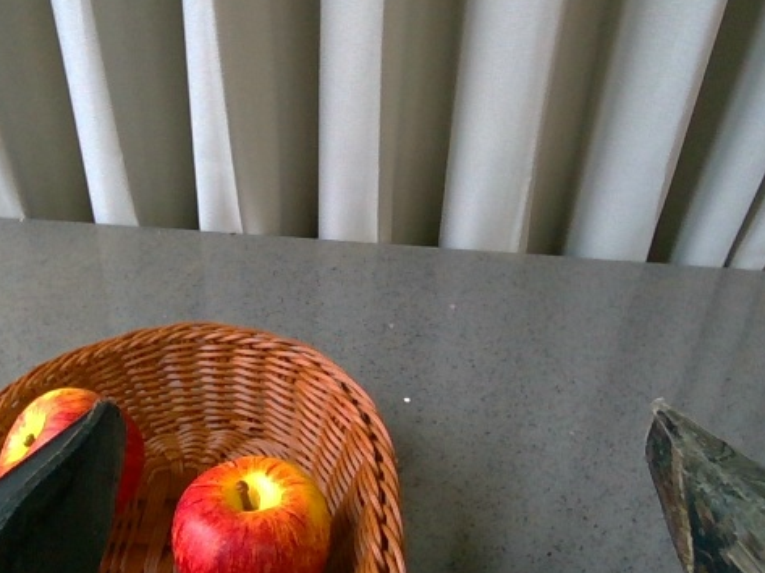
The red apple seen at [251, 518] sits 28 cm from the camera.
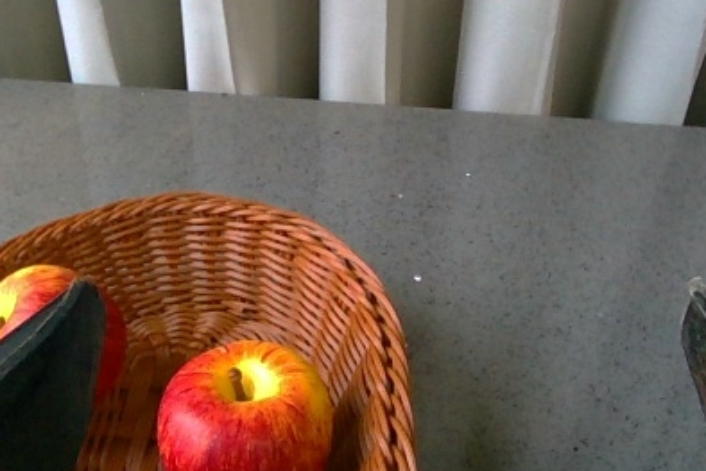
The red apple seen at [244, 423] sits 27 cm from the camera.
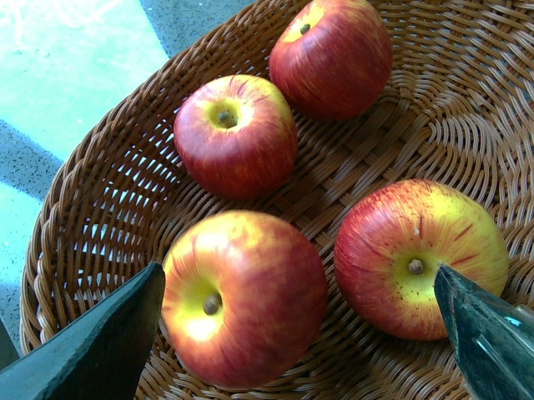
The brown basket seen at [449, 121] sits 23 cm from the camera.
